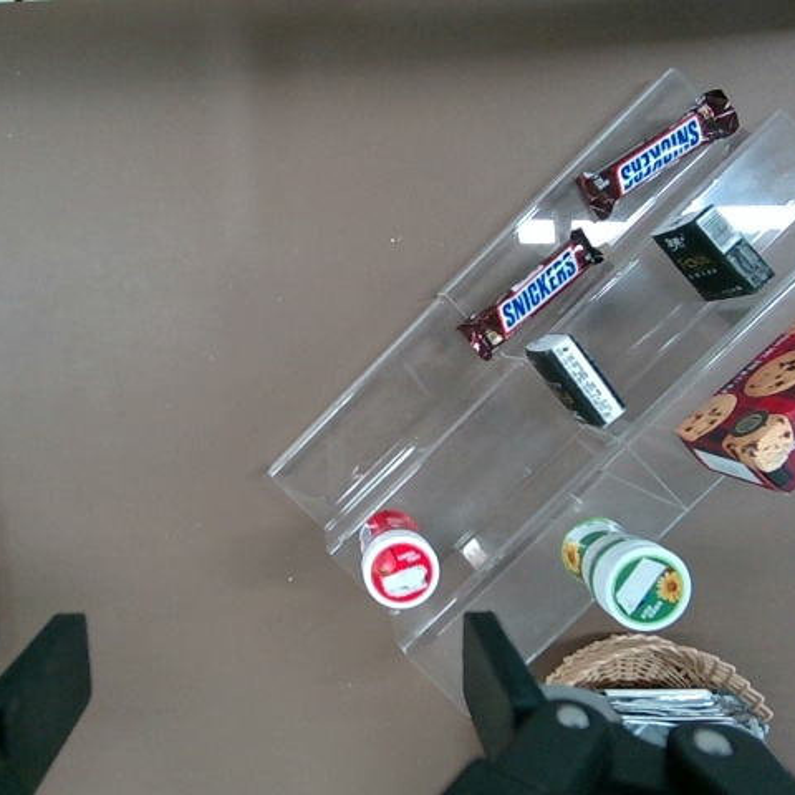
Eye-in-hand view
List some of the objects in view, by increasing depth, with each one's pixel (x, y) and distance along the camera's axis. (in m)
white green-lidded container: [641, 583]; 0.382 m
white red-labeled container: [399, 568]; 0.415 m
small black box: [560, 361]; 0.456 m
small black box: [704, 247]; 0.470 m
brown chocolate bar: [486, 330]; 0.538 m

